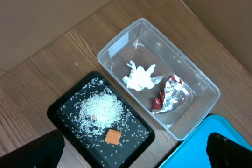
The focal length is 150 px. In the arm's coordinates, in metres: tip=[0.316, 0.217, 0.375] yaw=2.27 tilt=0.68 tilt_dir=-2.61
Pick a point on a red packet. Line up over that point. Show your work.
Red packet: at (158, 103)
Where the gripper would land: (118, 120)
Offset right in the picture ≈ 0.114 m
Offset up in the picture ≈ 0.050 m
Picture right, in the arm's axes = (cos(yaw), sin(yaw)) = (cos(2.27), sin(2.27)) = (-0.644, 0.765)
Picture up, in the arm's axes = (-sin(yaw), cos(yaw)) = (-0.765, -0.644)
Move = offset right × picture right + offset up × picture up = 0.114 × (-0.644, 0.765) + 0.050 × (-0.765, -0.644) = (-0.112, 0.055) m
Goal = tip + move = (0.316, 0.217) + (-0.112, 0.055) = (0.204, 0.272) m
Length of the move = √((-0.112)² + 0.055²) = 0.125 m
Already lined up (within 0.02 m)? 0.125 ≥ 0.02, so no
